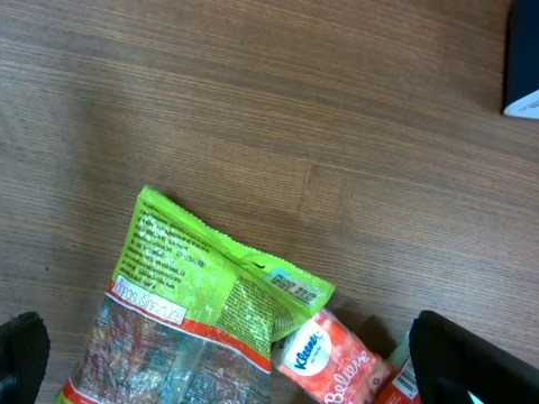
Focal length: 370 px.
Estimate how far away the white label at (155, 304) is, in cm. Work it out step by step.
True span: about 4.9 cm
Endpoints: (115, 284), (184, 319)
Span in the image = sqrt((184 - 115)^2 + (319 - 284)^2) = 77 px
Distance = focal length * true span / span in the image = 370 * 4.9 / 77 = 23.5 cm
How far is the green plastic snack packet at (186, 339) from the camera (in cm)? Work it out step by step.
True span: about 11.4 cm
Endpoints: (105, 296), (268, 383)
Span in the image = sqrt((268 - 105)^2 + (383 - 296)^2) = 185 px
Distance = focal length * true span / span in the image = 370 * 11.4 / 185 = 22.8 cm
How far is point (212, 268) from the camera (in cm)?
22.1
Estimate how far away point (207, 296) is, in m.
0.22
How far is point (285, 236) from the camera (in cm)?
27.3
